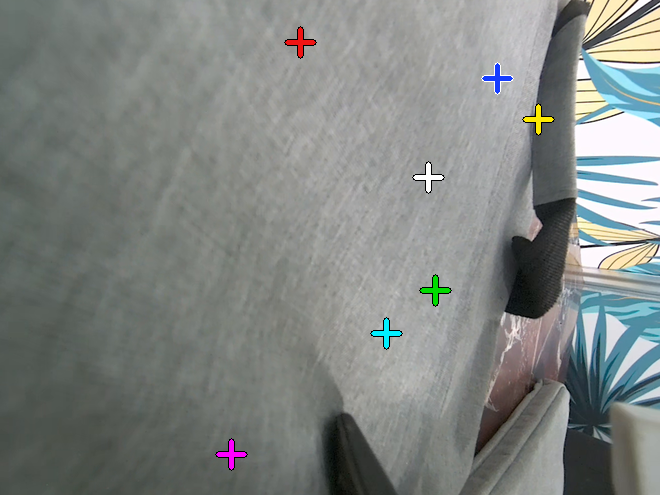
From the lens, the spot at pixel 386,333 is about 107 mm away.
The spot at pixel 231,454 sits 68 mm from the camera.
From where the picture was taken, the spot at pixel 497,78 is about 153 mm away.
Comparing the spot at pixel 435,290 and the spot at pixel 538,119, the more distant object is the spot at pixel 538,119.
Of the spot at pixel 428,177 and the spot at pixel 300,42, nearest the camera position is the spot at pixel 300,42.
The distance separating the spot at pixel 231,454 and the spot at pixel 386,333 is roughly 56 mm.
